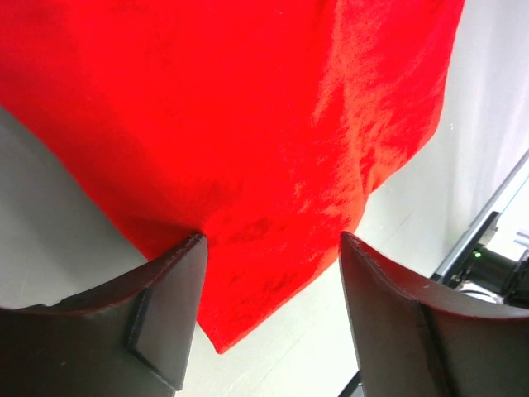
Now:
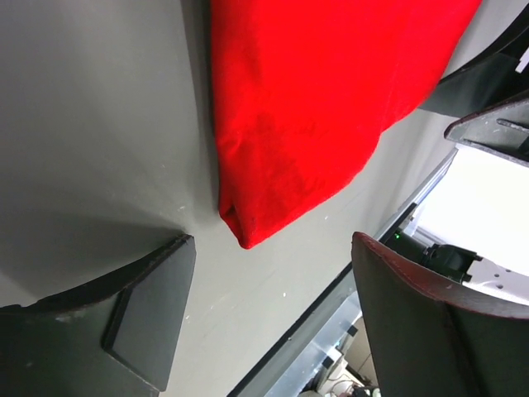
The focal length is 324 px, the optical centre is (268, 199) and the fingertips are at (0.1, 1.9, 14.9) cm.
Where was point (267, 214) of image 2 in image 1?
[232, 318]
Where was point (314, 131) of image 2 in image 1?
[266, 233]
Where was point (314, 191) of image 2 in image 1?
[285, 285]
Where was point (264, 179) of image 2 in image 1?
[219, 292]
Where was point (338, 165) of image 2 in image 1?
[309, 251]
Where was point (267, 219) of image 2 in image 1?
[233, 322]
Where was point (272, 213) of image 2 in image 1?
[237, 316]
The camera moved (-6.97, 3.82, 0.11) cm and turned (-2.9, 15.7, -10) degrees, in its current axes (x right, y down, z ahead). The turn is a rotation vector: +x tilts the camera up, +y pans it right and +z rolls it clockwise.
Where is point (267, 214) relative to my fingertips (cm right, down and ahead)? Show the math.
Match in image 1: (232, 318)
Lens distortion: small
Corrected for the turn = (232, 318) rotated by (2.9, -15.7, 10) degrees = (118, 292)
Parallax in x = 118 - 267 = -149 px
Pixels from centre = 118 - 268 = -150 px
Depth = (focal length × move right - pixels from centre × move ahead) / parallax = (324 × (-6.97) - (-150) × 0.11) / (-149) = (-2258.28 - (-16.5)) / (-149) = -2241.78 / (-149) = 15.0 cm
Right of the camera = (x - centre x) × depth / focal length = (267 - 268) × 15.0 / 324 = 0.0 cm
Down from the camera = (y - centre y) × depth / focal length = (214 - 199) × 15.0 / 324 = 0.7 cm
From the fingertips = (right, down, depth) - fingertips = (0.0, 0.7, 15.0) - (0.1, 1.9, 14.9) = (-0.1, -1.2, 0.1) cm
Would the fingertips close on that exact spot? maybe
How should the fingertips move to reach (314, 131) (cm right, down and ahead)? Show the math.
Match in image 1: (266, 233)
Lens distortion: small
Corrected for the turn = (266, 233) rotated by (2.9, -15.7, 10) degrees = (171, 209)
Parallax in x = 171 - 314 = -143 px
Pixels from centre = 171 - 268 = -97 px
Depth = (focal length × move right - pixels from centre × move ahead) / parallax = (324 × (-6.97) - (-97) × 0.11) / (-143) = (-2258.28 - (-10.67)) / (-143) = -2247.61 / (-143) = 15.7 cm
Right of the camera = (x - centre x) × depth / focal length = (314 - 268) × 15.7 / 324 = 2.2 cm
Down from the camera = (y - centre y) × depth / focal length = (131 - 199) × 15.7 / 324 = -3.3 cm
From the fingertips = (right, down, depth) - fingertips = (2.2, -3.3, 15.7) - (0.1, 1.9, 14.9) = (2.1, -5.2, 0.8) cm
Would the fingertips close on that exact spot? no
